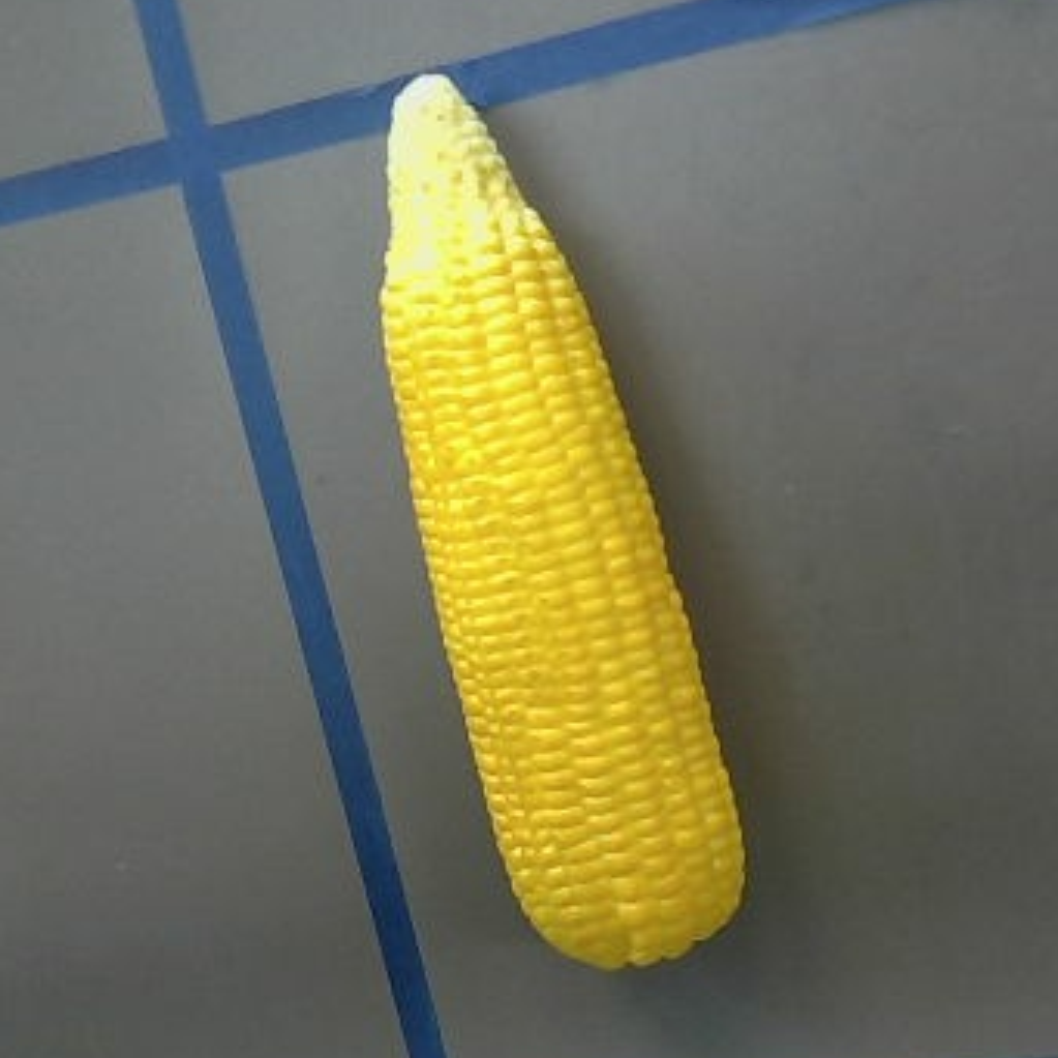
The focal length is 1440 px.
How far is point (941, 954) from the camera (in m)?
0.33
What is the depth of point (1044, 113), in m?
0.28
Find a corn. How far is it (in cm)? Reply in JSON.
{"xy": [566, 631], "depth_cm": 28.0}
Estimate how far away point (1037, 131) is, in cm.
28.0
